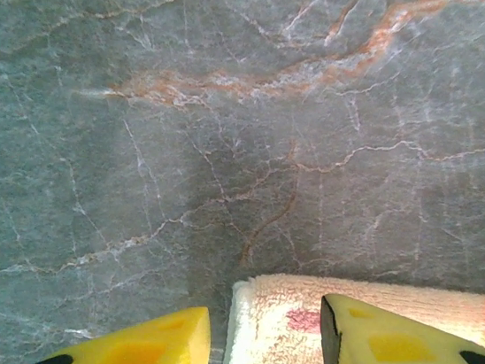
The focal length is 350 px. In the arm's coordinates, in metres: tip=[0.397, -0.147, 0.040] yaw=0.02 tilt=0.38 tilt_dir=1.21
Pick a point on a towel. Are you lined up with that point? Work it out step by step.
Towel: pixel (273, 352)
Where the gripper would land: (255, 282)
Offset right in the picture ~ 0.005 m
Offset up in the picture ~ -0.025 m
Picture right, in the arm's axes = (cos(yaw), sin(yaw)) = (cos(0.02), sin(0.02)) = (1.000, 0.020)
Picture up, in the arm's axes = (-sin(yaw), cos(yaw)) = (-0.020, 1.000)
Move = offset right * picture right + offset up * picture up = 0.005 * (1.000, 0.020) + (-0.025) * (-0.020, 1.000) = (0.005, -0.025) m
Goal = tip + move = (0.397, -0.147) + (0.005, -0.025) = (0.402, -0.172) m
Length of the move = sqrt(0.005**2 + (-0.025)**2) = 0.025 m
Lined up (within 0.02 m)? 0.025 >= 0.02, so no
